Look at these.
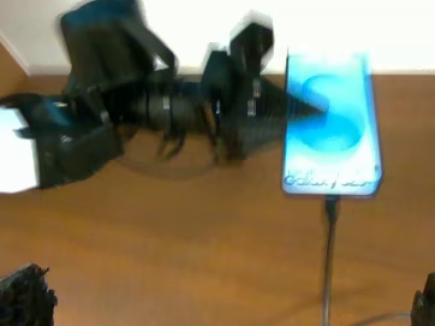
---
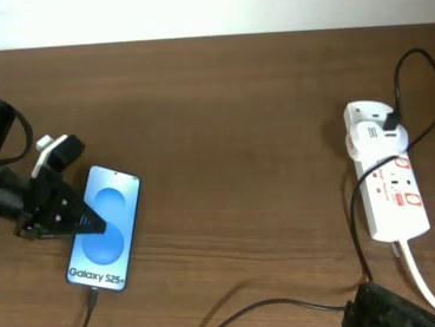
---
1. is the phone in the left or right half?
Left.
